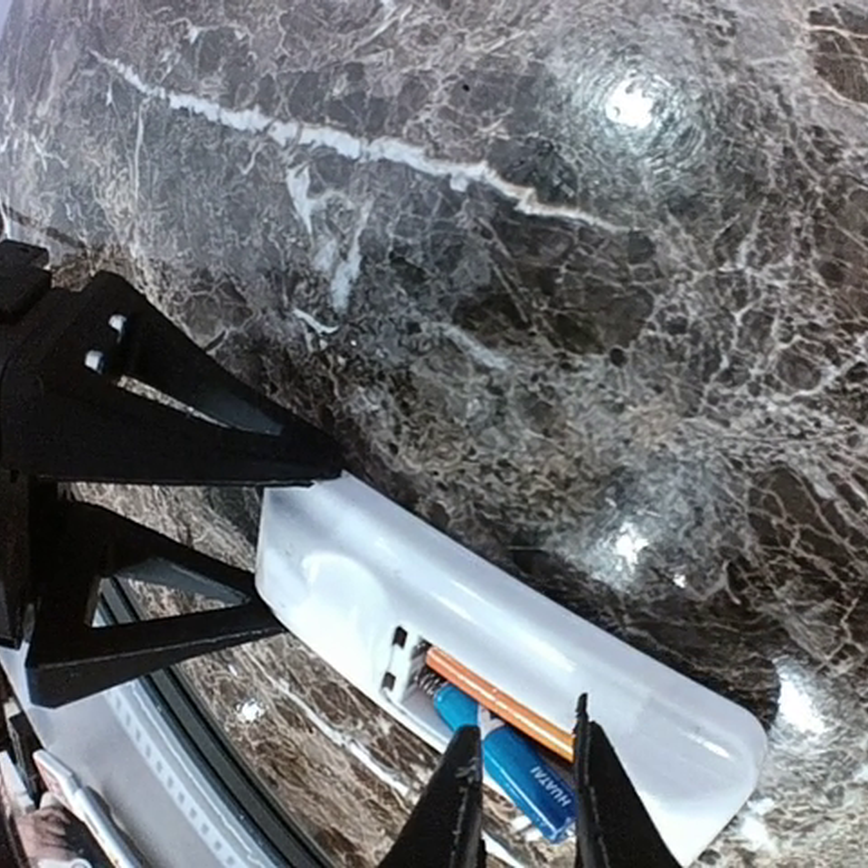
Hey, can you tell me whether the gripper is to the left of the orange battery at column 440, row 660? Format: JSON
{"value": false}
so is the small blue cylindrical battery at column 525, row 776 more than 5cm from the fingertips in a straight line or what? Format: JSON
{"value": false}
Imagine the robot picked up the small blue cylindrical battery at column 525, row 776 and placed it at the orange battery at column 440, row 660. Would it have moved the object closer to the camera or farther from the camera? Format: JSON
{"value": "farther"}
